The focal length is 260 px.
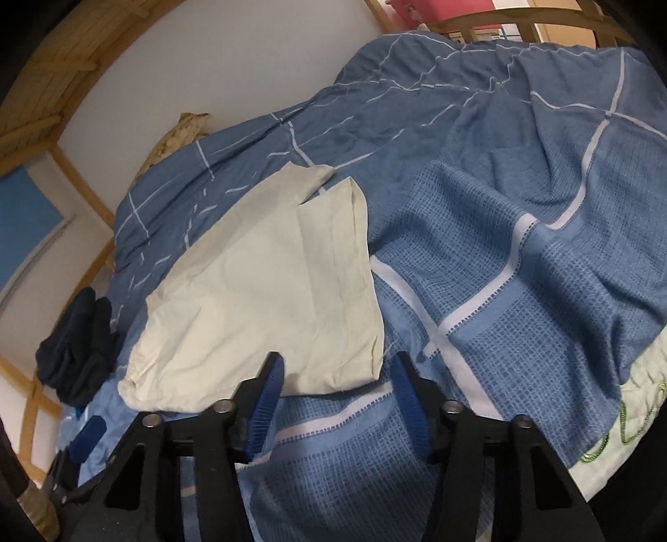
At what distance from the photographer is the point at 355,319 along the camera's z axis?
13.7 centimetres

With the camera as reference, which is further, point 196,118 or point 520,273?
point 196,118

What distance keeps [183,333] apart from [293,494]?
0.20m

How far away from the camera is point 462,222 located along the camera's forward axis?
121 millimetres

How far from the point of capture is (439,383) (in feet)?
0.32

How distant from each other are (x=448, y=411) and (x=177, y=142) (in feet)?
3.65

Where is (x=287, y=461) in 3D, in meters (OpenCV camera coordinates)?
(-0.022, 0.078, 0.094)

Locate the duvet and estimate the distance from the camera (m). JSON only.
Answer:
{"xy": [521, 258], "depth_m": 0.091}

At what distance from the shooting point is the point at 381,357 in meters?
0.11

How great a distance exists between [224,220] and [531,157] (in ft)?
1.54

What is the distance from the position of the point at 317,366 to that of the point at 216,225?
426 mm

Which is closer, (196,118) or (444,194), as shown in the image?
(444,194)

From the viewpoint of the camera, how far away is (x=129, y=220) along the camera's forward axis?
28.57 inches

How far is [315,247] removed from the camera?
0.19 meters

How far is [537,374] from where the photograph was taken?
0.236 feet

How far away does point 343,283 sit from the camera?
0.16 meters

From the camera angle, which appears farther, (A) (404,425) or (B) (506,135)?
(B) (506,135)

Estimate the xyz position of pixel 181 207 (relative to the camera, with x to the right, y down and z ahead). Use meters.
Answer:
(-0.539, -0.273, 0.740)
